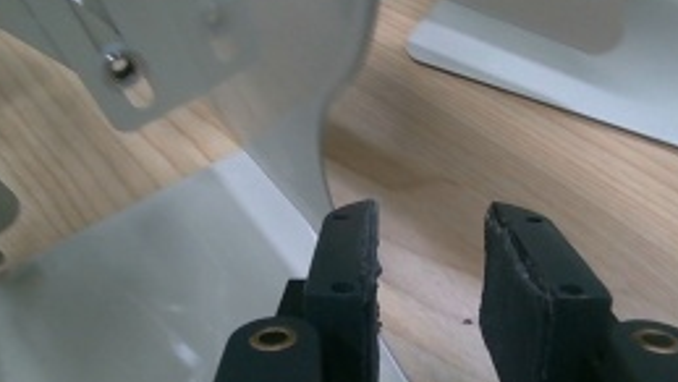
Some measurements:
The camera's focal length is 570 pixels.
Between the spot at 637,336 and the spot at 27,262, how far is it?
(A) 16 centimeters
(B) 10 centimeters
A
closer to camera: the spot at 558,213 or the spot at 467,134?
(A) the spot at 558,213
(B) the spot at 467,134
A
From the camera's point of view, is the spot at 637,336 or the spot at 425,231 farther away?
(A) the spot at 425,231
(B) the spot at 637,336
A
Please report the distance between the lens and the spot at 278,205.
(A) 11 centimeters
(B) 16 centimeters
B
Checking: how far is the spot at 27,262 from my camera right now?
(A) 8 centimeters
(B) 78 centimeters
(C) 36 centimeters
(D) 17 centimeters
D
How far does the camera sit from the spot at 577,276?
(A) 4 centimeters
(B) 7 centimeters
B
